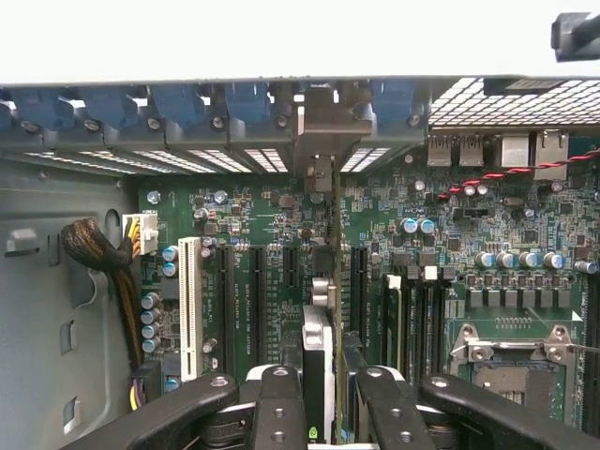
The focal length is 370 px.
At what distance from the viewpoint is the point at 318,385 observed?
5.46 inches

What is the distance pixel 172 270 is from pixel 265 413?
0.16 m

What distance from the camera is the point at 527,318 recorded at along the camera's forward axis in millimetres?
224

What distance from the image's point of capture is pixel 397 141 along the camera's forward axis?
116 mm

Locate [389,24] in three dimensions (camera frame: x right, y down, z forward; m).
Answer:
(0.018, -0.041, 0.073)

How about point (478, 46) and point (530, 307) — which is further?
point (530, 307)

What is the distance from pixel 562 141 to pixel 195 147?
185mm

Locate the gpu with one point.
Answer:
(319, 347)

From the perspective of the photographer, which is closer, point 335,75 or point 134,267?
point 335,75

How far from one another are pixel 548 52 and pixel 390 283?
5.88 inches

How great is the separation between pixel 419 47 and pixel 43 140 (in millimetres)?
115

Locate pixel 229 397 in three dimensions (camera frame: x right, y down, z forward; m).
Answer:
(-0.018, 0.043, 0.093)

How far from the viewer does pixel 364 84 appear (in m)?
0.11

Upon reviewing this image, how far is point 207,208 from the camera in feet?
0.74

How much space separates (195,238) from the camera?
219 millimetres

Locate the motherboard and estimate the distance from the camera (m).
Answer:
(271,234), 0.227 m

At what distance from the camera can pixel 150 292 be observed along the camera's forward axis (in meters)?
0.23

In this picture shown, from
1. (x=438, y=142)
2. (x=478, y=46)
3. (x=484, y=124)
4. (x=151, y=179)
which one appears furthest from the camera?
(x=151, y=179)

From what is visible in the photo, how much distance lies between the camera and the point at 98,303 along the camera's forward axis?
7.82 inches
